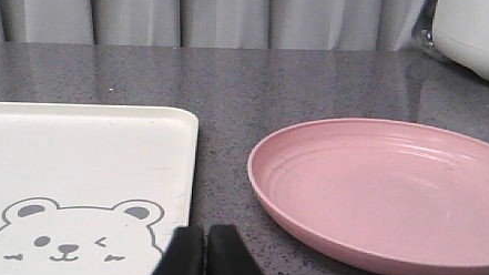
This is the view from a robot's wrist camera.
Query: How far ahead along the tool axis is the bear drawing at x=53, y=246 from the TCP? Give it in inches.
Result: Around 7.0 in
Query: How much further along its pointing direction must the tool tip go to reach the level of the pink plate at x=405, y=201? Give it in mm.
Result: Around 230 mm
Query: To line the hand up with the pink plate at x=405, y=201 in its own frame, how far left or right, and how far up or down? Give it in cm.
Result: Right by 13.8 cm, down by 11.1 cm
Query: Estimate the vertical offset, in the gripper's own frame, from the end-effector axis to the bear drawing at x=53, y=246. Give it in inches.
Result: Down by 4.4 in
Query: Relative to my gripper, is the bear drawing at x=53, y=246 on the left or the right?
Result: Left
